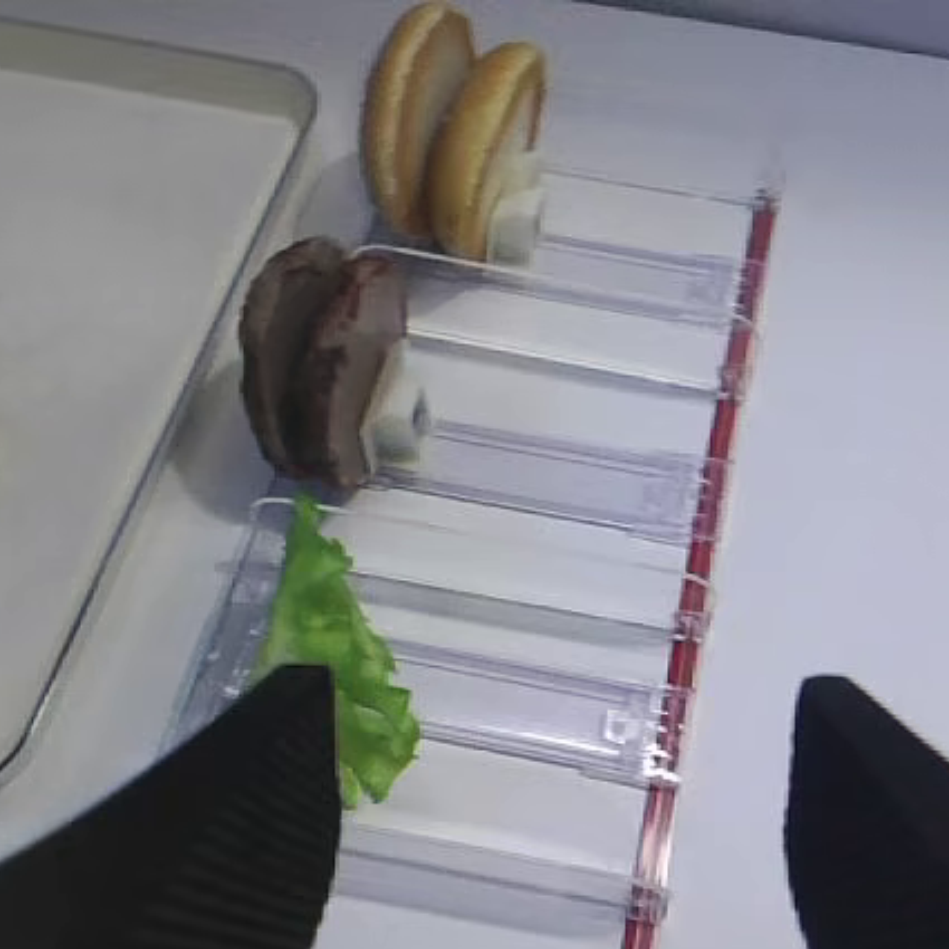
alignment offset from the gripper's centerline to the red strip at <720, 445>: Right 6.4 cm; down 8.2 cm.
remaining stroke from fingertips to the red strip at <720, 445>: 34.1 cm.
